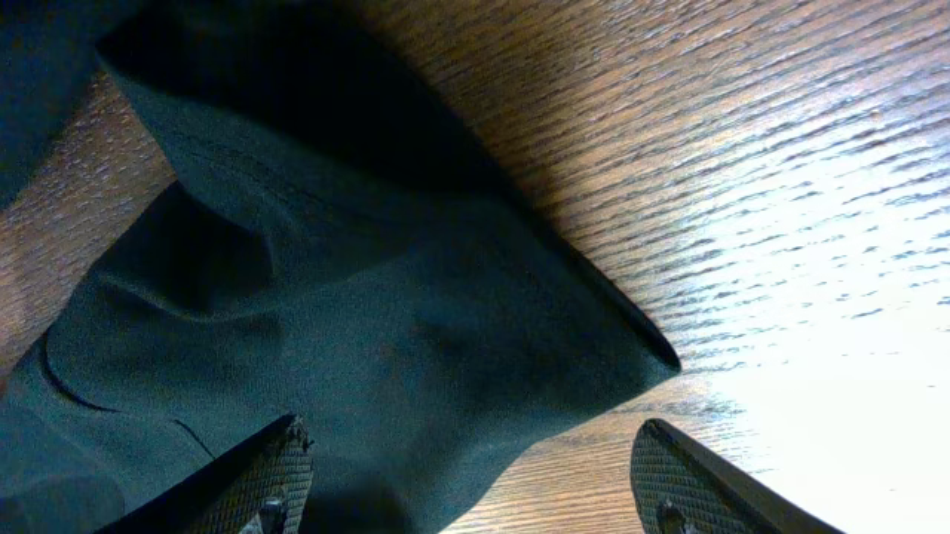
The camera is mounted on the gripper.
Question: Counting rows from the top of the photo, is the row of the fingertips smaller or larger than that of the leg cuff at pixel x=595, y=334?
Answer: Larger.

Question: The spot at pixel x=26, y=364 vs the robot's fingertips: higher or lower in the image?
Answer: Higher.

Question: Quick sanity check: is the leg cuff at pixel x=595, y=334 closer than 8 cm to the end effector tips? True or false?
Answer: True.

